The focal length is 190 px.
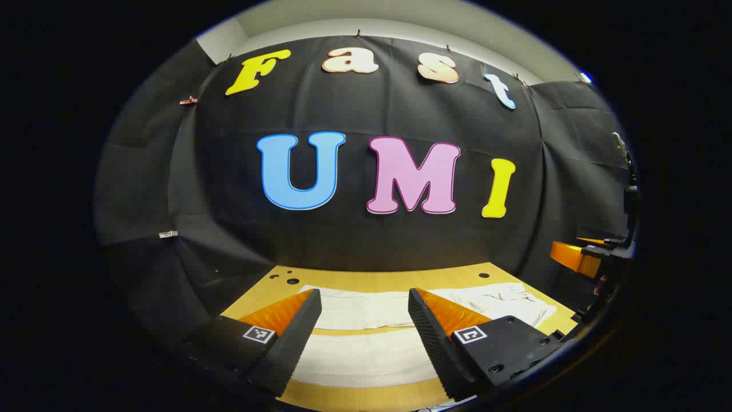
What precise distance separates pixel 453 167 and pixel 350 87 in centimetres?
53.4

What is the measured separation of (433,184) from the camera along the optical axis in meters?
0.630

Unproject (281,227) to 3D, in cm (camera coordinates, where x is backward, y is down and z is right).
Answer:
(-68.7, 8.0, -33.9)

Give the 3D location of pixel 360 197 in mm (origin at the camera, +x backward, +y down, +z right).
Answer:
(-652, -50, -16)

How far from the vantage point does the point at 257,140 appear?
587 mm

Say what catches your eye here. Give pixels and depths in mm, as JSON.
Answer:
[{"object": "wooden table", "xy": [394, 278], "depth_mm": 726}]

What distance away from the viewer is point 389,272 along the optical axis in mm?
783

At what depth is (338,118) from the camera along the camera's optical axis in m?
0.593

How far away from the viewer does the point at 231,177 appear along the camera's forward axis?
605mm

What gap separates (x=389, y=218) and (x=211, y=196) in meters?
0.796

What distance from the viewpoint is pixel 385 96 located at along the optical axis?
57.6 centimetres

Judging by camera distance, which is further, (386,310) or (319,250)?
(319,250)

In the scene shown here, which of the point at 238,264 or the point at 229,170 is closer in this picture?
the point at 229,170

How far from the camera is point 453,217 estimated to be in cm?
67.9

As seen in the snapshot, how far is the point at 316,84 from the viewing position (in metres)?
0.555

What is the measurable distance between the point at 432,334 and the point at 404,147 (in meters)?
0.626

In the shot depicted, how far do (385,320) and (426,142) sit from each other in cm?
69.8

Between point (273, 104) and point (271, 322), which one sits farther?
point (273, 104)
